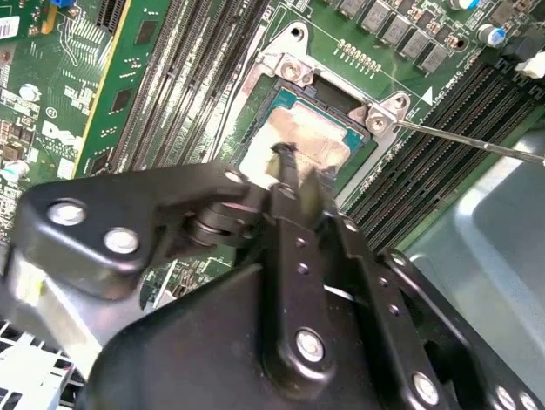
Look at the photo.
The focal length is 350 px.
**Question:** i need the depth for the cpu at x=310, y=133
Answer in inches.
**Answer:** approximately 6.2 inches

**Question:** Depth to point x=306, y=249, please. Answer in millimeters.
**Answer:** approximately 90 millimeters

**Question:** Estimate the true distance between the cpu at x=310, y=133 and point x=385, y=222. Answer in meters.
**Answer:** approximately 0.070 meters

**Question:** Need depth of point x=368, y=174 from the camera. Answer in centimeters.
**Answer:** approximately 17.8 centimeters

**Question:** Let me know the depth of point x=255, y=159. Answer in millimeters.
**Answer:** approximately 165 millimeters

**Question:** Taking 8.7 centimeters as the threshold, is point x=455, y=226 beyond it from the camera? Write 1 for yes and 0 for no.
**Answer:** 1

